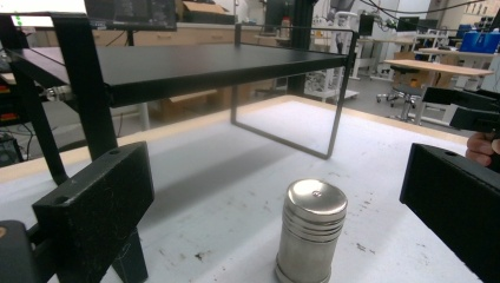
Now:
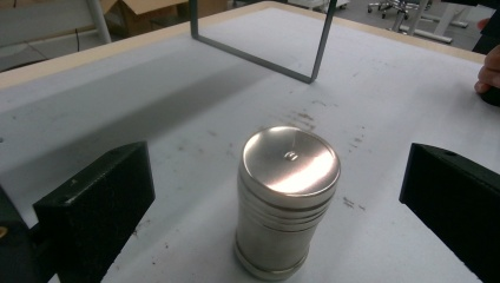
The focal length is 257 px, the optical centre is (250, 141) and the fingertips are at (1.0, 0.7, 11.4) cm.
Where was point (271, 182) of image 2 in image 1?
[306, 206]
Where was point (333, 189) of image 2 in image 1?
[344, 212]
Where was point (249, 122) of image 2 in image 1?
[279, 186]
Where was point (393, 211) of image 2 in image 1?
[398, 255]
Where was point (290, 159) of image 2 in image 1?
[316, 196]
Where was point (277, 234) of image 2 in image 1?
[310, 244]
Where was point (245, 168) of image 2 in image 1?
[290, 199]
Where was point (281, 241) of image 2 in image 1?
[312, 251]
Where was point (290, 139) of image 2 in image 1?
[317, 186]
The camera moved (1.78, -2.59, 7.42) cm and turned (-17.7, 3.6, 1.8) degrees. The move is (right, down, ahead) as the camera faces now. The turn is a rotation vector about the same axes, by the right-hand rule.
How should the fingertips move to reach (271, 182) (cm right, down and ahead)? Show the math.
Same point in image 1: (306, 206)
Lens distortion: small
Corrected for the turn = (306, 206) rotated by (17.7, -3.6, -1.8) degrees = (289, 124)
Shift in y = 124 − 182 = -58 px
Pixels from centre = 124 − 141 = -17 px
Depth = (focal length × move down − pixels from centre × move ahead) ÷ shift = (257 × (-2.59) − (-17) × 7.42) ÷ (-58) = (-665.63 − (-126.14)) ÷ (-58) = -539.49 ÷ (-58) = 9.3 cm
Right of the camera = (x − centre x) × depth ÷ focal length = (271 − 250) × 9.3 ÷ 257 = 0.8 cm
Down from the camera = (y − centre y) × depth ÷ focal length = (182 − 141) × 9.3 ÷ 257 = 1.5 cm
From the fingertips = (right, down, depth) − fingertips = (0.8, 1.5, 9.3) − (1.0, 0.7, 11.4) = (-0.2, 0.8, -2.1) cm
Between the fingers? yes
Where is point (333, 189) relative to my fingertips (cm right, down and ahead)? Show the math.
Same point in image 1: (344, 212)
Lens distortion: small
Corrected for the turn = (344, 212) rotated by (17.7, -3.6, -1.8) degrees = (324, 128)
Shift in y = 128 − 189 = -61 px
Pixels from centre = 128 − 141 = -13 px
Depth = (focal length × move down − pixels from centre × move ahead) ÷ shift = (257 × (-2.59) − (-13) × 7.42) ÷ (-61) = (-665.63 − (-96.46)) ÷ (-61) = -569.17 ÷ (-61) = 9.3 cm
Right of the camera = (x − centre x) × depth ÷ focal length = (333 − 250) × 9.3 ÷ 257 = 3.0 cm
Down from the camera = (y − centre y) × depth ÷ focal length = (189 − 141) × 9.3 ÷ 257 = 1.7 cm
From the fingertips = (right, down, depth) − fingertips = (3.0, 1.7, 9.3) − (1.0, 0.7, 11.4) = (2.0, 1.0, -2.1) cm
Between the fingers? maybe
